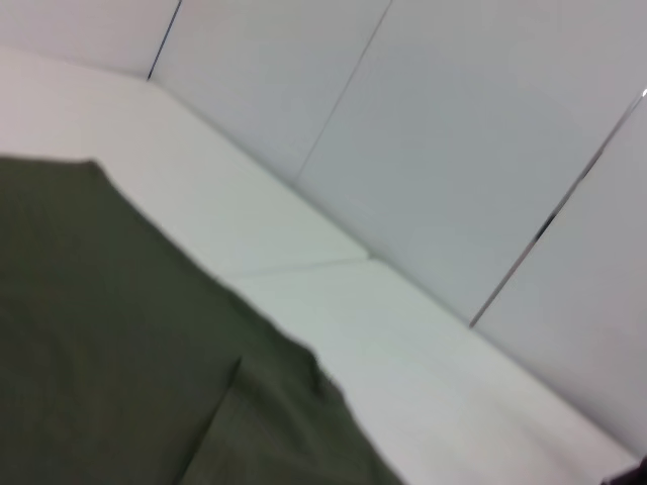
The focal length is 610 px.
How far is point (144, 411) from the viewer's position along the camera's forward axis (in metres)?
0.435

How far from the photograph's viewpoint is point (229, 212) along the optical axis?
33.07 inches

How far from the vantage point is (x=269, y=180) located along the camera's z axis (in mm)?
1051

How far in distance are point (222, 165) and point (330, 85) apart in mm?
219

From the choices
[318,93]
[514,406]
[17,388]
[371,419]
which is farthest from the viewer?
[318,93]

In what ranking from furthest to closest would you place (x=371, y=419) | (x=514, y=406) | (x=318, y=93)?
(x=318, y=93)
(x=514, y=406)
(x=371, y=419)

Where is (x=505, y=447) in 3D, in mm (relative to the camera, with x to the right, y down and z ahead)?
(200, 212, 658)

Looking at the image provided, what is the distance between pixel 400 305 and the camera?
33.61 inches

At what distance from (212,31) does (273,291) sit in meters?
0.629

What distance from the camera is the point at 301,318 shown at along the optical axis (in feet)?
2.219

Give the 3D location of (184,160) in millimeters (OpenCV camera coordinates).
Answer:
(-199, -130, 928)

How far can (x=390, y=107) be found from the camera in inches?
37.67

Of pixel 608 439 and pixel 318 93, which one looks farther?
pixel 318 93

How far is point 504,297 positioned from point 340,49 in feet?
1.537

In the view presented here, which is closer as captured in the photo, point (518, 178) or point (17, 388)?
point (17, 388)

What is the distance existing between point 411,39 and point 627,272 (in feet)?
1.472

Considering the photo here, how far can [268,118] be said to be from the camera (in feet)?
3.546

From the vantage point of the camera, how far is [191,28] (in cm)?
115.1

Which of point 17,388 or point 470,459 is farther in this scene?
point 470,459

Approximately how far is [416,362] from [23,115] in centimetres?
57.2

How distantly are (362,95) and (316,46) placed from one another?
120 millimetres

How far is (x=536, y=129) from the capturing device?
846mm

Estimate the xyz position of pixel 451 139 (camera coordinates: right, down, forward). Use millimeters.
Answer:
(198, -158, 910)
